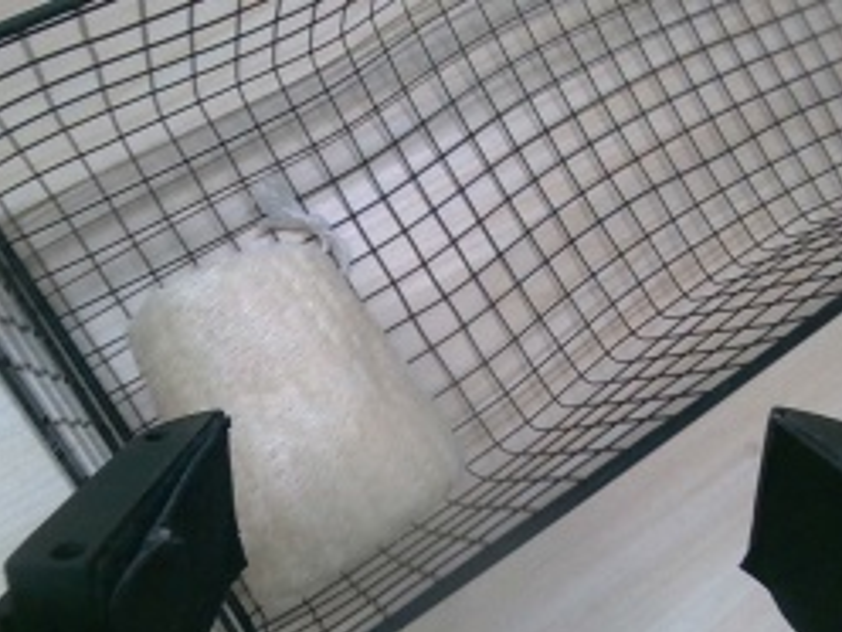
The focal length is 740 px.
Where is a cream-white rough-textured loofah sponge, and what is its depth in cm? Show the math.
Position in the image: (300, 416)
Endpoints: (205, 262), (376, 556)
Size in the image = sqrt((376 - 205)^2 + (556 - 262)^2) = 340 px
Physical size: about 7.8 cm
Depth = focal length * physical size / size in the image = 740 * 7.8 / 340 = 17.0 cm
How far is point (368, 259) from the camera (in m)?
0.242
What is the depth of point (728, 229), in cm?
27.9
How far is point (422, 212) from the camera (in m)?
0.248
